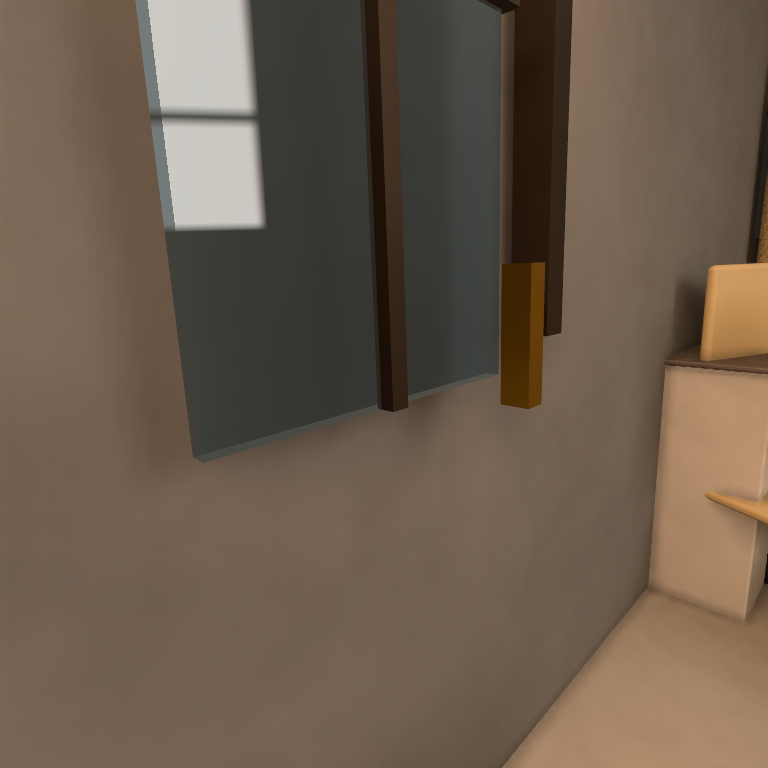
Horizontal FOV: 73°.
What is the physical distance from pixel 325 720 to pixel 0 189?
0.857 m

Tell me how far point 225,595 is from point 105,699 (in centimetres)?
16.4

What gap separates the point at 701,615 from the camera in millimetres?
1859

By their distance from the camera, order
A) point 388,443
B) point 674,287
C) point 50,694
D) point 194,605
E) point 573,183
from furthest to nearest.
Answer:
1. point 674,287
2. point 573,183
3. point 388,443
4. point 194,605
5. point 50,694

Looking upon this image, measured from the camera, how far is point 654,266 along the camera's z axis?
1.644 metres

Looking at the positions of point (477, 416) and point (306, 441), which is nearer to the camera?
point (306, 441)

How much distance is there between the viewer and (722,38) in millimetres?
1835

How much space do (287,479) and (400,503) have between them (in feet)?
0.841

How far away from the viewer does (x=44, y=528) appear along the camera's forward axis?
0.524 metres

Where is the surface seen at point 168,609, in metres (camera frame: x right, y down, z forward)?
(-0.262, 0.275, 0.629)

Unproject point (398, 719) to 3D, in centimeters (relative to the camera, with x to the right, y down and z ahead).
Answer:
(2.8, 64.1, 98.7)

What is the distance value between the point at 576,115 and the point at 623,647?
1.626 m

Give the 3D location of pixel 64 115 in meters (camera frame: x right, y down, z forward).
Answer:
(-0.304, -0.256, 0.492)

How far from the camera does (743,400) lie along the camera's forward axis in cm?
169.6

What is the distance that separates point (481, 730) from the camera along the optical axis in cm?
122.4

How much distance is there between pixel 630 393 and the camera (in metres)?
1.636

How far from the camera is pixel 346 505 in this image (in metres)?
0.819

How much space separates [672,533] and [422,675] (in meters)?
1.354

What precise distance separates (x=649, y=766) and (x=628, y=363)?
107.5 centimetres

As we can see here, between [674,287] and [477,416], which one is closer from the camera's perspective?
[477,416]

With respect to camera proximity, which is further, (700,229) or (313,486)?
(700,229)

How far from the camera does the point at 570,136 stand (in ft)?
3.834

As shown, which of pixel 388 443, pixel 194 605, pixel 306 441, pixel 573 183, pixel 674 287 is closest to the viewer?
pixel 194 605
